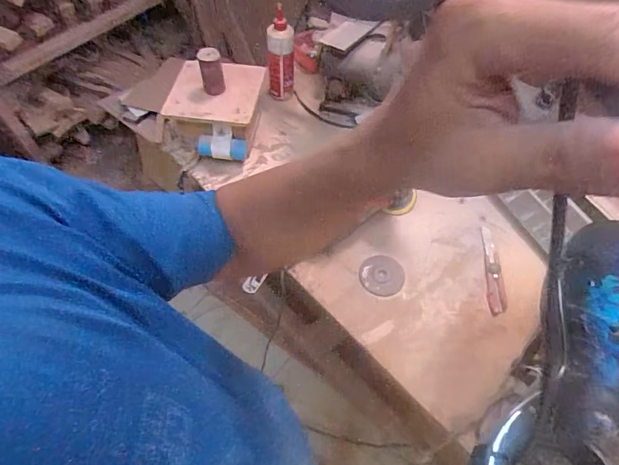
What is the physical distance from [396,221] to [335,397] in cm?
66.0

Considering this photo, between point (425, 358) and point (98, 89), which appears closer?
point (425, 358)

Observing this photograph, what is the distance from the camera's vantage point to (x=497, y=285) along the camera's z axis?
32.43 inches

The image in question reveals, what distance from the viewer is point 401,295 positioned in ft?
2.671

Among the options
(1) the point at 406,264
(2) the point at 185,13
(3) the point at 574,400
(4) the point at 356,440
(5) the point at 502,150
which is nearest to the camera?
(5) the point at 502,150

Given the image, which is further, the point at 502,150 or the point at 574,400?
the point at 574,400

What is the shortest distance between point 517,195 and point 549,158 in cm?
84.4

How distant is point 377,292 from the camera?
0.819 m

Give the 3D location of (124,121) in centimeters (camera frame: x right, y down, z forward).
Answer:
(-70.0, -41.9, 160.7)

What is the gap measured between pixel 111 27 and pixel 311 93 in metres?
1.107

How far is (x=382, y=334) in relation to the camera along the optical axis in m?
0.776

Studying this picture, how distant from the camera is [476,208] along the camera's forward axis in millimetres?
933

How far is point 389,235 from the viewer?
88.8 cm

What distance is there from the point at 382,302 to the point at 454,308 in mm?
135

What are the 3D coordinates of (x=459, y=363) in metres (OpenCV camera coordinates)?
(0.260, 0.228, 0.737)

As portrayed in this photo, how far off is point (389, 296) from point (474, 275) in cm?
17.9

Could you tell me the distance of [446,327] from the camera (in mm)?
777

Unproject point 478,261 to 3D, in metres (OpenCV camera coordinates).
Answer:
(0.342, 0.059, 0.857)

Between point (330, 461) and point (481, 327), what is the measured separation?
0.685 m

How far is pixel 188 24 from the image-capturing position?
1810mm

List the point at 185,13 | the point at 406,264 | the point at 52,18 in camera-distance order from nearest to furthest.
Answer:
the point at 406,264, the point at 52,18, the point at 185,13

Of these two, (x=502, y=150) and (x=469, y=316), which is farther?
(x=469, y=316)

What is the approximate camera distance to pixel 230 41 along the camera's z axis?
1833 mm
